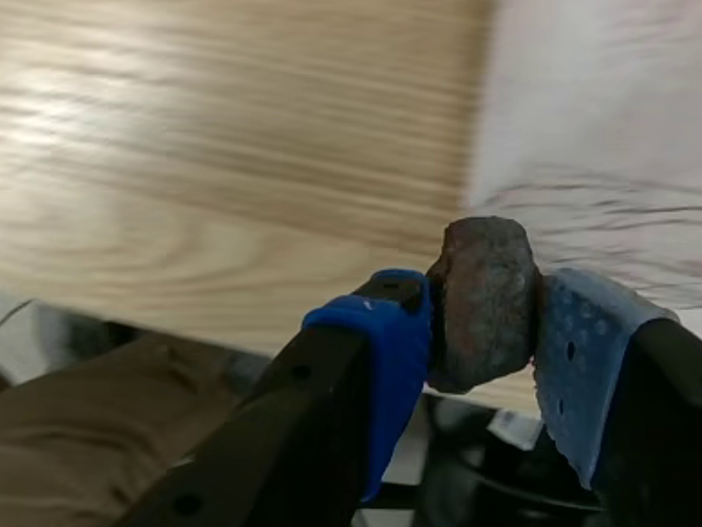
The mineral at (487, 301) has a depth from the camera of 13.9 centimetres.
Of the spot at (91, 312) and the spot at (661, 502), the one nearer the lens is the spot at (661, 502).
The real-world distance between the table at (93, 60) and the mineral at (487, 301) is approximately 8.8 centimetres.
Between the spot at (15, 509) and the spot at (661, 502), the distance is 43.7 centimetres.
The actual distance between the spot at (690, 189) and the spot at (417, 361) is close to 5.9 centimetres.
The z-distance from the camera to the spot at (15, 509) is 44.3 centimetres.
By my estimate, the spot at (663, 46) is 10.4 centimetres from the camera.
The distance separating the spot at (663, 46) and the spot at (353, 116) is roughly 5.5 centimetres.
